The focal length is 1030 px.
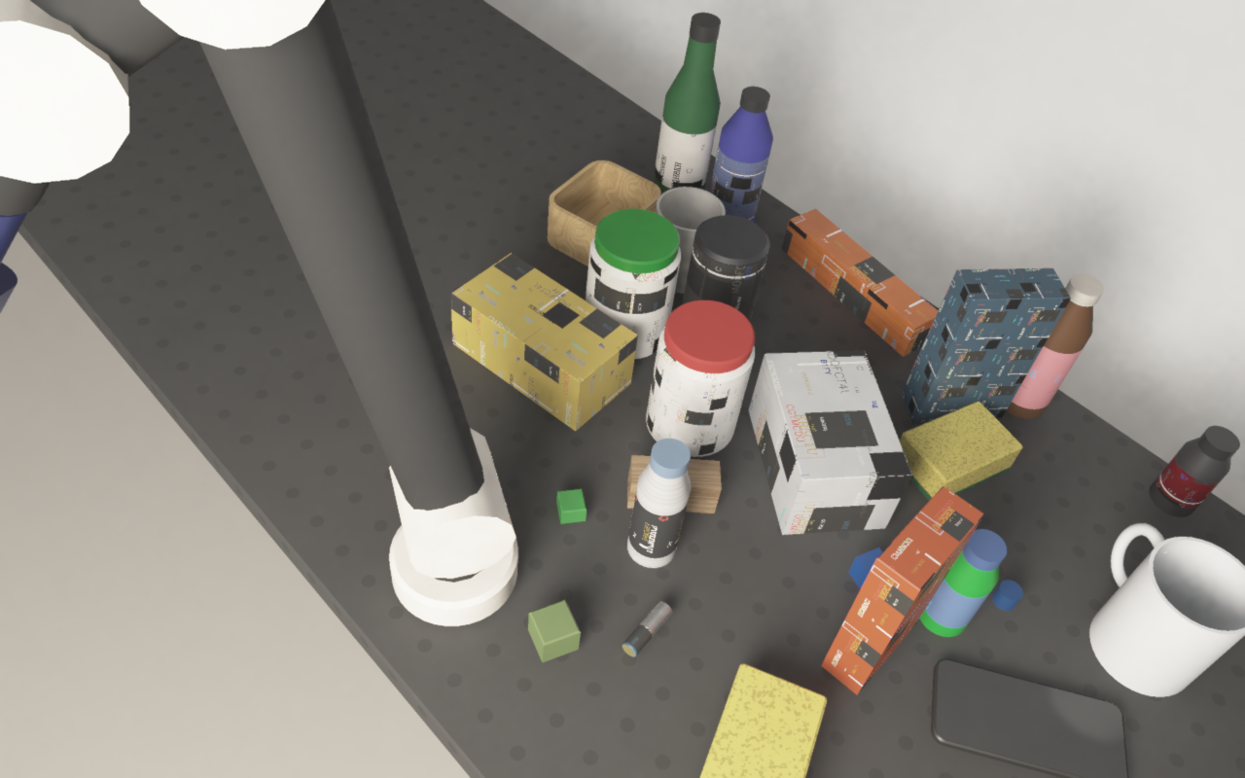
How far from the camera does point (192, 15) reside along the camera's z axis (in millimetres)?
408

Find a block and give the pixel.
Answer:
(553, 630)

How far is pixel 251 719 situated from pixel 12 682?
1.293ft

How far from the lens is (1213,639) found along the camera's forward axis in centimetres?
76.8

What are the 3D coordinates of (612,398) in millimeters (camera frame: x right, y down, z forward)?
(-10, 9, 995)

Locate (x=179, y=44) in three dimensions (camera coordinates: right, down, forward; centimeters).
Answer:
(-57.2, -44.5, 133.0)

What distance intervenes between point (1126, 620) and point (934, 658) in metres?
0.152

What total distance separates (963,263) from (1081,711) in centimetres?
72.1

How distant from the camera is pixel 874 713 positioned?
809 mm

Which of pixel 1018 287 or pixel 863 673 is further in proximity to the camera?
pixel 1018 287

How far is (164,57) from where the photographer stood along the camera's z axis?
1.307 metres

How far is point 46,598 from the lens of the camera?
1773mm

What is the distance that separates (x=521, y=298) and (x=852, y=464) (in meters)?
0.345

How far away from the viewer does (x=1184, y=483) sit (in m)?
0.938

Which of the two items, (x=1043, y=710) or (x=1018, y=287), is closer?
(x=1043, y=710)

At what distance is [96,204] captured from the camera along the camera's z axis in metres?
1.114

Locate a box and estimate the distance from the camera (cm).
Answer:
(983, 340), 92.9 cm

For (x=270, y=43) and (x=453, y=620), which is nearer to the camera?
(x=270, y=43)

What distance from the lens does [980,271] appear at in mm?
912
